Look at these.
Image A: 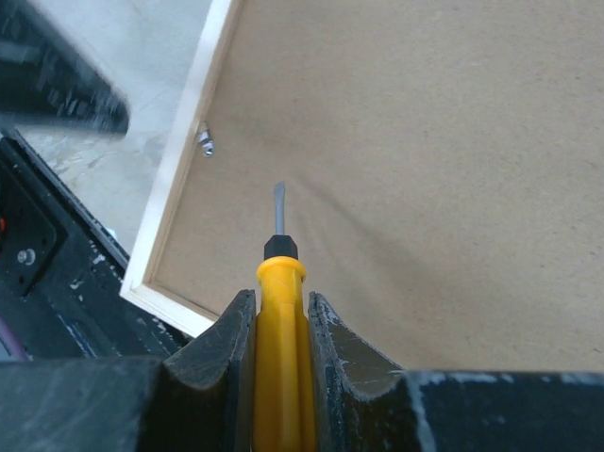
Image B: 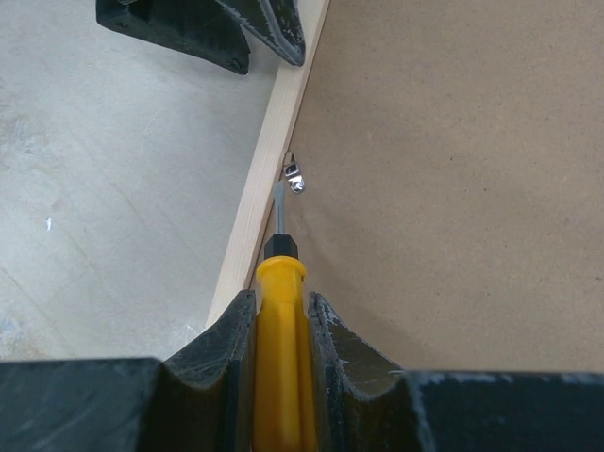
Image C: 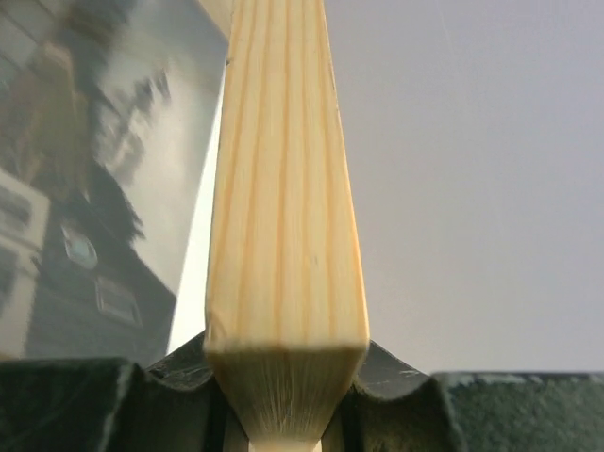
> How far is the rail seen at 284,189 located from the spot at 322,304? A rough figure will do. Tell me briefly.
Roughly 2 cm in a straight line.
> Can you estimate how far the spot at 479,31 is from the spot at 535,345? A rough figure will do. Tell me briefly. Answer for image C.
Looks like 39 cm.
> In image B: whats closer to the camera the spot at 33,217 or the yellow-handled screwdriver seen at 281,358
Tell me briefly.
It's the yellow-handled screwdriver seen at 281,358.
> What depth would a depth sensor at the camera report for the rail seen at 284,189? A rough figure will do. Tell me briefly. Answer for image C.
The depth is 7 cm.
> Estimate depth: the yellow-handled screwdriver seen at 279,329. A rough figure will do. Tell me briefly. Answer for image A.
10 cm, roughly.
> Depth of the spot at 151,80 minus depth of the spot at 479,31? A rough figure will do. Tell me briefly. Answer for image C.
About -13 cm.
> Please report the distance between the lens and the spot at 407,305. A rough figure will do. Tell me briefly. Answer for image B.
Approximately 21 cm.
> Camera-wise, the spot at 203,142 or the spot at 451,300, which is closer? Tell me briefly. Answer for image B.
The spot at 451,300 is nearer.
